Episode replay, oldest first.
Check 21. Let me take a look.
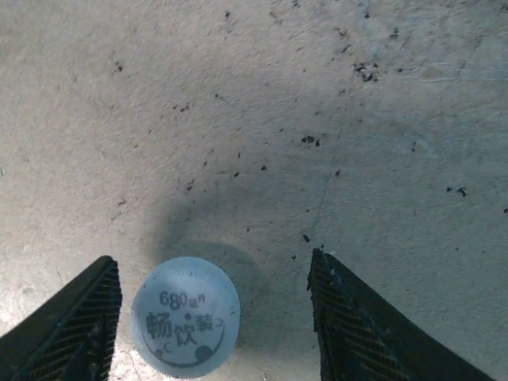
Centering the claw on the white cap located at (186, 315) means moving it 0.7 centimetres to the left and 0.9 centimetres down.
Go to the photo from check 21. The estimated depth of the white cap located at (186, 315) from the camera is 9.6 centimetres.
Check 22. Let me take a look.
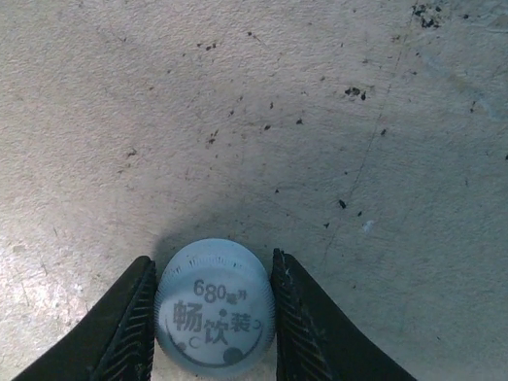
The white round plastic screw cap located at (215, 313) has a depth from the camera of 8.5 centimetres.
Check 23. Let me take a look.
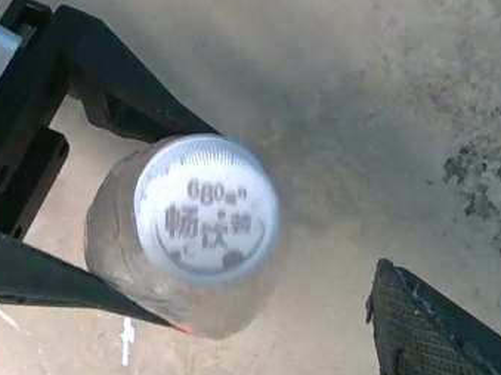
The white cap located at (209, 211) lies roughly 2.5 centimetres from the fingertips.
